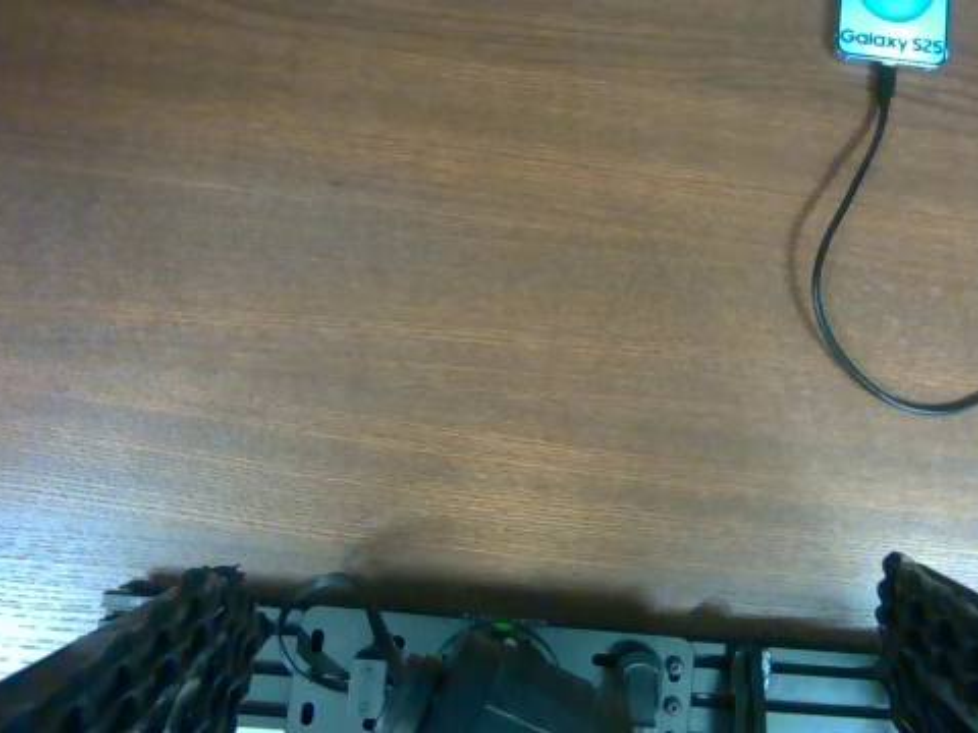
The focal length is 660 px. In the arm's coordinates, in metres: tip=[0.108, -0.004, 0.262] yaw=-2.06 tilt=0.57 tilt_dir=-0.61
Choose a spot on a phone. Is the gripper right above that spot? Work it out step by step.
Phone: pixel (893, 29)
Where the gripper would land: (533, 482)
Error right in the picture ≈ 0.215 m
Error up in the picture ≈ 0.274 m
Picture right, in the arm's axes = (cos(yaw), sin(yaw)) = (cos(-2.06), sin(-2.06)) = (-0.470, -0.883)
Picture up, in the arm's axes = (-sin(yaw), cos(yaw)) = (0.883, -0.470)
Move = error right × picture right + error up × picture up = 0.215 × (-0.470, -0.883) + 0.274 × (0.883, -0.470) = (0.141, -0.319) m
New position = tip + move = (0.108, -0.004) + (0.141, -0.319) = (0.249, -0.323) m
Distance to move = √(0.141² + (-0.319)²) = 0.349 m
Lined up (within 0.02 m)? 0.349 ≥ 0.02, so no
